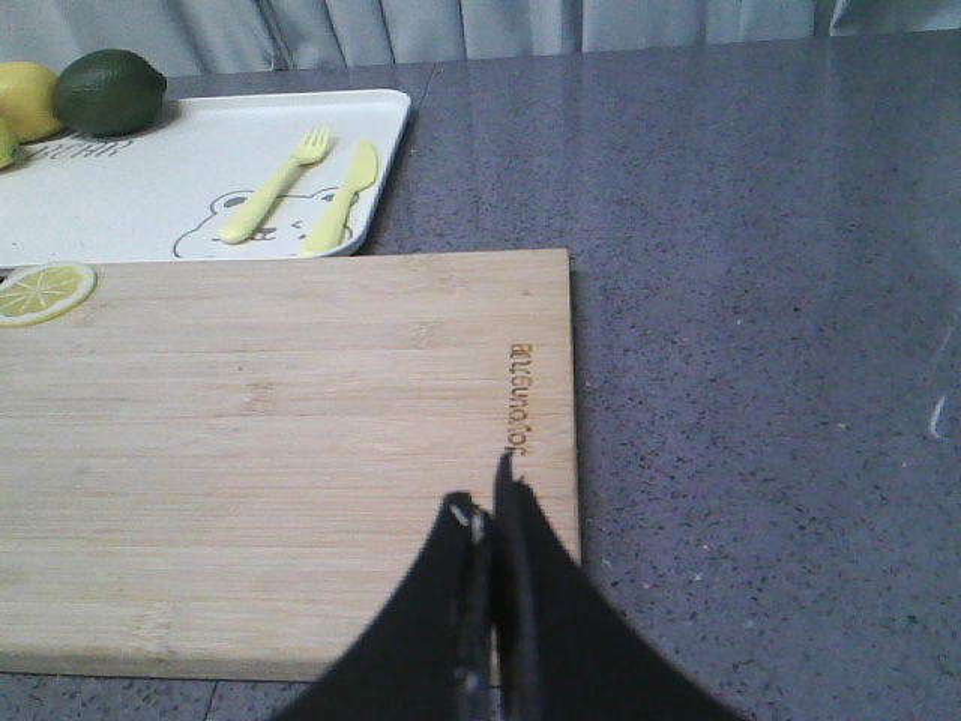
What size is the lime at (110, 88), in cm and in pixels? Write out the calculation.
Physical span ≈ 7.3 cm
Edges: (95, 136), (123, 50)
Apparent span = √((123 − 95)² + (136 − 50)²) = 90 px
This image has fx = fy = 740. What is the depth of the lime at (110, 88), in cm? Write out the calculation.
Depth = focal length × physical span ÷ apparent span = 740 × 7.3 ÷ 90 = 60.0 cm
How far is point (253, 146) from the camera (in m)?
0.592
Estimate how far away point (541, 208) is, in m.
0.487
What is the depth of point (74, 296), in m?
0.410
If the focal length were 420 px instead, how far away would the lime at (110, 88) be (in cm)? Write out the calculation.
Depth = focal length × physical span ÷ apparent span = 420 × 7.3 ÷ 90 = 34.1 cm
